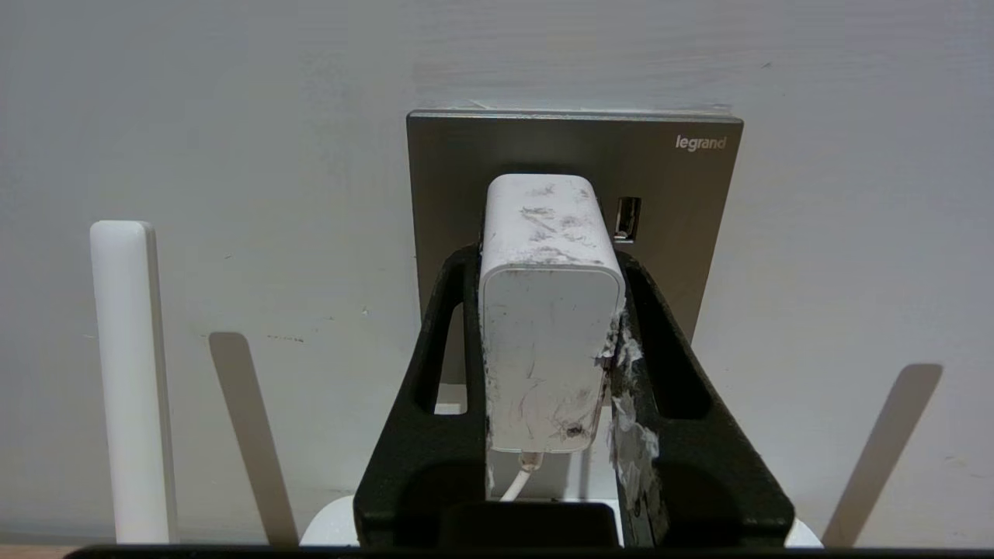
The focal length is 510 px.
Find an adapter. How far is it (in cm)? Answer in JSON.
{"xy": [549, 310], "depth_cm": 10.5}
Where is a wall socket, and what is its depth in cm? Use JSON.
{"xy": [683, 225], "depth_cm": 15.0}
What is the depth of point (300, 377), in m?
0.189
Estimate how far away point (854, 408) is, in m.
0.190
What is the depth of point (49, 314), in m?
0.178
